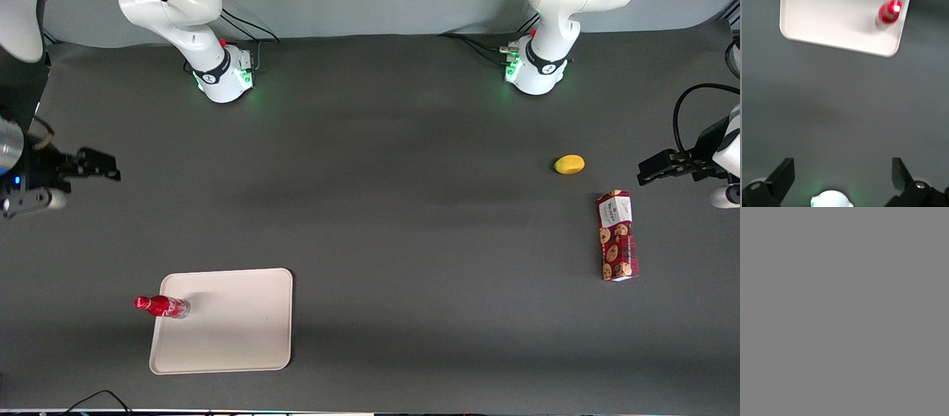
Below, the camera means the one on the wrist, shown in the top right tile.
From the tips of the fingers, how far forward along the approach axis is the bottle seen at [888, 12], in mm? 258 mm
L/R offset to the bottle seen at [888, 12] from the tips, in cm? 9.2 cm to the right
